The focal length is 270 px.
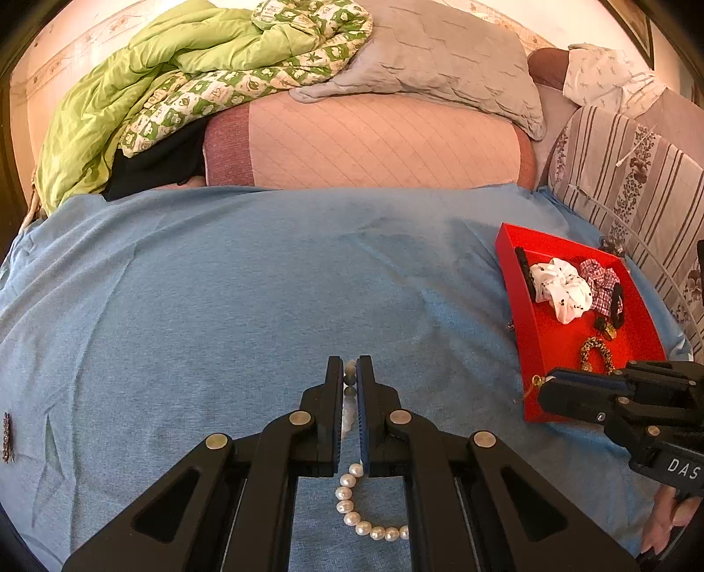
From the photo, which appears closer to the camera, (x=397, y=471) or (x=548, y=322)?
(x=397, y=471)

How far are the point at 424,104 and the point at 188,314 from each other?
566 millimetres

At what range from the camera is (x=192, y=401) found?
16.4 cm

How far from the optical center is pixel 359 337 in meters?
0.223

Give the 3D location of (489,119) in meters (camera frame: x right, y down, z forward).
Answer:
(0.337, -0.420, 0.486)

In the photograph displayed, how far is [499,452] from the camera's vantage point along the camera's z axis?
5.7cm

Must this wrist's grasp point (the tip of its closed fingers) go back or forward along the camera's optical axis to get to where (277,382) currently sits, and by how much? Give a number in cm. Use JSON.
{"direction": "forward", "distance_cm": 5.6}

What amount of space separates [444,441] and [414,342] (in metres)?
0.155

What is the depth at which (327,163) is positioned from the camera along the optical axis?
1.500 ft

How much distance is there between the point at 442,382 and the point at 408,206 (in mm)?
297

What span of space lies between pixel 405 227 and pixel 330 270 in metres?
0.138

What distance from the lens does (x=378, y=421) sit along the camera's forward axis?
0.078 m

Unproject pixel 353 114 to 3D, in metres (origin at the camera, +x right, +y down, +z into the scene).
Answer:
(0.009, -0.334, 0.423)

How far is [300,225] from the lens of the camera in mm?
345

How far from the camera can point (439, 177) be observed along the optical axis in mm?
516

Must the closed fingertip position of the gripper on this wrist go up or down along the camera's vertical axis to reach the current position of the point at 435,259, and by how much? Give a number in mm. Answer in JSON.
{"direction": "up", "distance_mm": 75}

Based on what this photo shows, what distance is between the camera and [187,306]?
0.750 feet

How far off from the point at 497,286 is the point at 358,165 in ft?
1.109

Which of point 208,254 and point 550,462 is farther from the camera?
point 208,254

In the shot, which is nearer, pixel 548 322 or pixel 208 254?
pixel 548 322

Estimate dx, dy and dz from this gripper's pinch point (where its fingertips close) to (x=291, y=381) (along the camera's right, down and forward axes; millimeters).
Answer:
(-42, 30, 58)

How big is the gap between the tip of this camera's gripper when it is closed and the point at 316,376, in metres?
0.073

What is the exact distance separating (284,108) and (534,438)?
578 mm

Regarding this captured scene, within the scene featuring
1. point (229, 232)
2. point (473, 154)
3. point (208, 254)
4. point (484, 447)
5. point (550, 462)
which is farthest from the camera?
point (473, 154)

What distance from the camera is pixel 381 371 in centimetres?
20.2

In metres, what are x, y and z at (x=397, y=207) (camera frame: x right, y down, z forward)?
(0.075, -0.134, 0.402)

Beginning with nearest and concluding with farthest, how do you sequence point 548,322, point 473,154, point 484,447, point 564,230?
point 484,447
point 548,322
point 564,230
point 473,154
